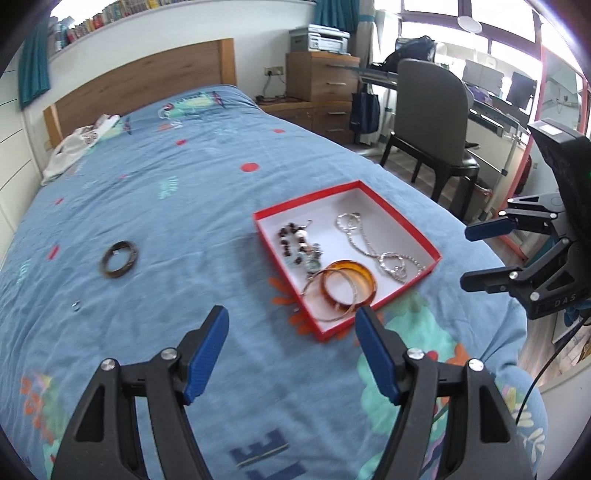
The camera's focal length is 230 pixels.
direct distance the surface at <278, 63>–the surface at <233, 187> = 1.755 meters
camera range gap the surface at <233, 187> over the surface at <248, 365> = 0.231 meters
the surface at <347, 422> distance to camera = 0.176 meters
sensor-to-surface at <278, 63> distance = 1.446 meters
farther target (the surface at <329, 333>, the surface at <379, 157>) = The surface at <379, 157>
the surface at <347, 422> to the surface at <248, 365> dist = 0.122 meters
